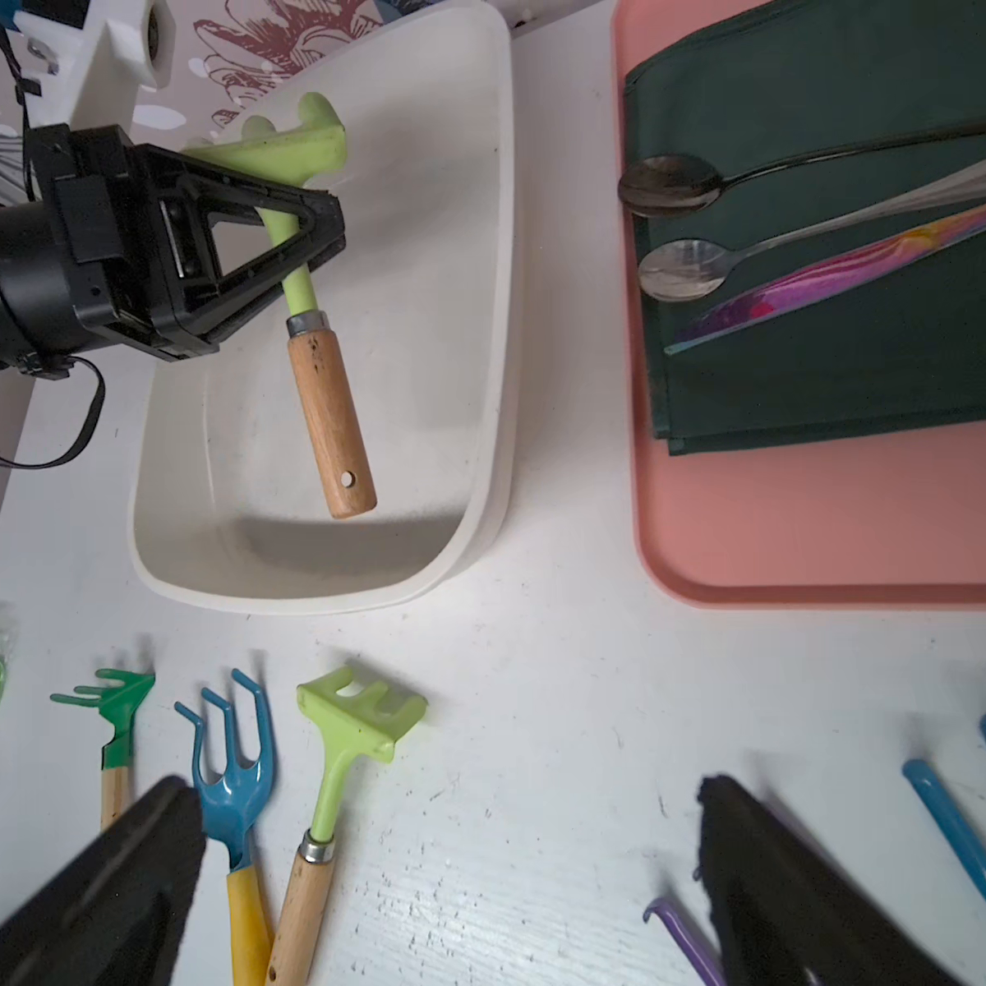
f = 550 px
**Question:** The wooden handle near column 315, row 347 would vanish from the frame earliest under a pan in which direction, right or left?
**Answer:** right

**Question:** To come at the wooden handle from its side facing away from the gripper, should you approach it from its left or right, in the camera's view?
**Answer:** left

